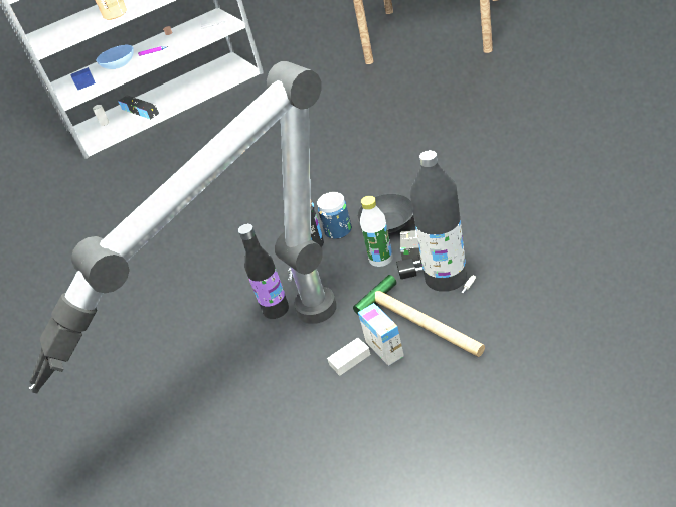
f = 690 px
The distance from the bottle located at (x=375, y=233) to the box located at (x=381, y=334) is 0.28m.
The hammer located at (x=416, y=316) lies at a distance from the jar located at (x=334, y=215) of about 0.34m.
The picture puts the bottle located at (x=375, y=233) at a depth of 1.48m.
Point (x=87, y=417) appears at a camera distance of 1.38m.
